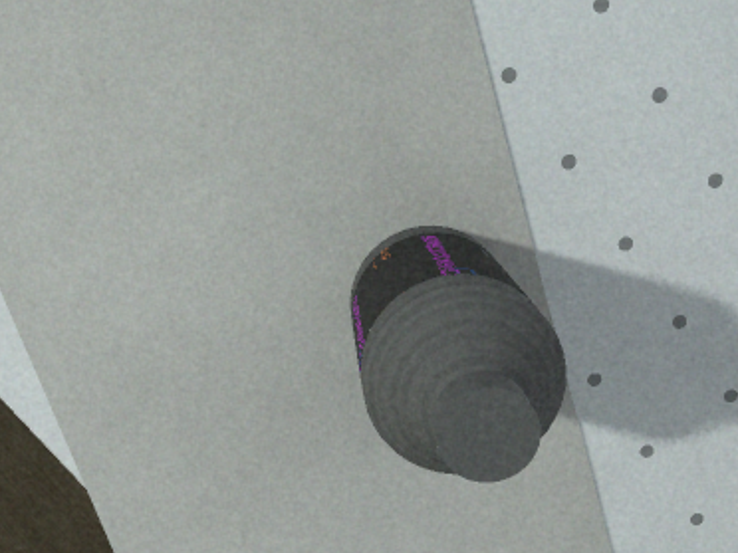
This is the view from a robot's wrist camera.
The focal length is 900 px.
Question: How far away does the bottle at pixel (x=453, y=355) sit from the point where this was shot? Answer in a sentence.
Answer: The camera is separated from the bottle at pixel (x=453, y=355) by 27.7 cm.

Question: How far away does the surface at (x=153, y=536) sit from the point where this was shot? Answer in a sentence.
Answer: The camera is separated from the surface at (x=153, y=536) by 41.5 cm.

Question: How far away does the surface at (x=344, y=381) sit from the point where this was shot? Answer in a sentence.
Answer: The camera is separated from the surface at (x=344, y=381) by 40.2 cm.

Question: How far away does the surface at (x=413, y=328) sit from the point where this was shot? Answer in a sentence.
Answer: The camera is separated from the surface at (x=413, y=328) by 28.8 cm.

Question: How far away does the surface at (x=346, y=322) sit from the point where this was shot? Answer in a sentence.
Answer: The camera is separated from the surface at (x=346, y=322) by 39.5 cm.

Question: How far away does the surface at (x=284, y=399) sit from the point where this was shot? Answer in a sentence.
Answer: The camera is separated from the surface at (x=284, y=399) by 40.2 cm.

